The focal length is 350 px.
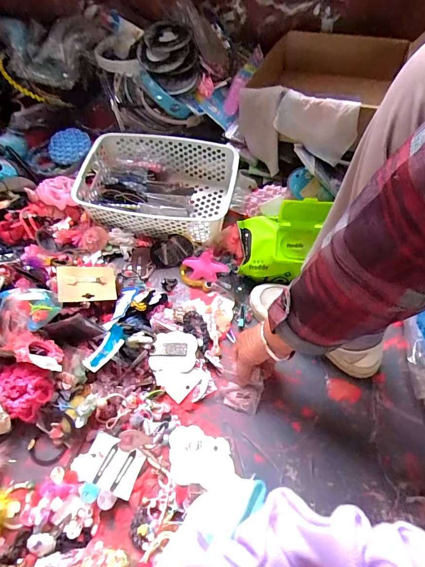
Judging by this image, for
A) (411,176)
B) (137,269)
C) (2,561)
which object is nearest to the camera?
(411,176)

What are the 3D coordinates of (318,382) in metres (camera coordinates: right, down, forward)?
(0.180, 0.168, 0.593)

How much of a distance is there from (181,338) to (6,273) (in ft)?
1.107

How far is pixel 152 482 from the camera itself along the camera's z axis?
19.78 inches

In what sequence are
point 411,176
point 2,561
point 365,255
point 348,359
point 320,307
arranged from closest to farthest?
1. point 411,176
2. point 365,255
3. point 320,307
4. point 2,561
5. point 348,359

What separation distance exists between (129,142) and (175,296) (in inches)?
14.02

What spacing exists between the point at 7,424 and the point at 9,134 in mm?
643

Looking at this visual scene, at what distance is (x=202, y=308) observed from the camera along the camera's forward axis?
0.643 m

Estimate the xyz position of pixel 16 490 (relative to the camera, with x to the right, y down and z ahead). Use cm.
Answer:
(-27.5, 29.2, 49.0)

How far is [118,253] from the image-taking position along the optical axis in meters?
0.695

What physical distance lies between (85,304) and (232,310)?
0.843ft

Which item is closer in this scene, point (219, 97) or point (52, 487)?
point (52, 487)

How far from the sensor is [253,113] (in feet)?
2.067

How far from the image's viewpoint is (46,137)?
0.858 m

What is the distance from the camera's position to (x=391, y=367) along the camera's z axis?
0.630 metres

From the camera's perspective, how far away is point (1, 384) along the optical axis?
50.5 cm

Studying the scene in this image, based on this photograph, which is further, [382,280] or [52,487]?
[52,487]

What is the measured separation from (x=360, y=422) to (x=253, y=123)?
55.3 cm

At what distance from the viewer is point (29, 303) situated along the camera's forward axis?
0.533 m

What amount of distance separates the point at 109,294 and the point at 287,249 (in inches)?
12.71

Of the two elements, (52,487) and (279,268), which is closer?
(52,487)

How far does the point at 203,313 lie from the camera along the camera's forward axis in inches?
24.87

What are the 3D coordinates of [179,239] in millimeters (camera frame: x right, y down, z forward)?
(-63, -82, 657)
